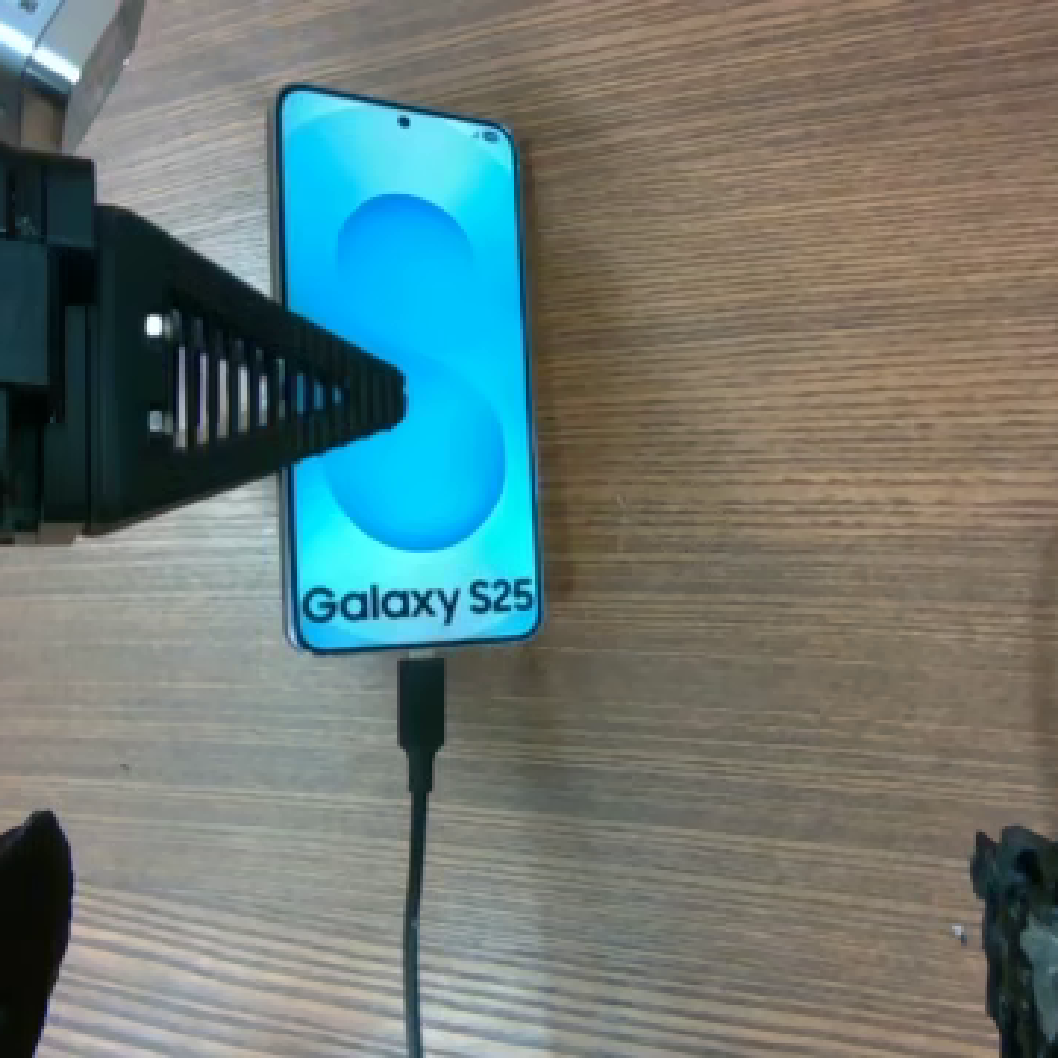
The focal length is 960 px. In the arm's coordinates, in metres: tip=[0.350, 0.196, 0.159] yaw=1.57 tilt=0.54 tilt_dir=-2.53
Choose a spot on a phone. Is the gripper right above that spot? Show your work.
Phone: pixel (398, 224)
Where the gripper would land: (740, 663)
Offset right in the image ≈ -0.084 m
Offset up in the image ≈ 0.116 m
Image right, in the arm's axes = (cos(yaw), sin(yaw)) = (cos(1.57), sin(1.57)) = (0.001, 1.000)
Image up, in the arm's axes = (-sin(yaw), cos(yaw)) = (-1.000, 0.001)
Move = offset right × image right + offset up × image up = -0.084 × (0.001, 1.000) + 0.116 × (-1.000, 0.001) = (-0.116, -0.084) m
Goal = tip + move = (0.350, 0.196) + (-0.116, -0.084) = (0.234, 0.112) m
Distance to move = √((-0.116)² + (-0.084)²) = 0.143 m
Lined up (within 0.02 m)? 0.143 ≥ 0.02, so no
